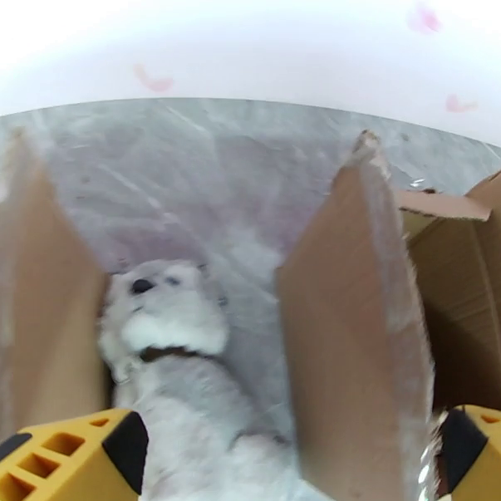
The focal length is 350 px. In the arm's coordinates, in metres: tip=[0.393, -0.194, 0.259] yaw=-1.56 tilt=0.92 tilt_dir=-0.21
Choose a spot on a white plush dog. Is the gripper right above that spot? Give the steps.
White plush dog: at (172, 348)
Where the gripper would land: (237, 413)
Offset right in the image ≈ -0.050 m
Offset up in the image ≈ 0.046 m
Image right, in the arm's axes = (cos(yaw), sin(yaw)) = (cos(-1.56), sin(-1.56)) = (0.011, -1.000)
Image up, in the arm's axes = (-sin(yaw), cos(yaw)) = (1.000, 0.011)
Move = offset right × image right + offset up × image up = -0.050 × (0.011, -1.000) + 0.046 × (1.000, 0.011) = (0.045, 0.051) m
Target = tip + move = (0.393, -0.194) + (0.045, 0.051) = (0.438, -0.143) m
Distance to move = √(0.045² + 0.051²) = 0.068 m
Lined up (within 0.02 m)? 0.068 ≥ 0.02, so no
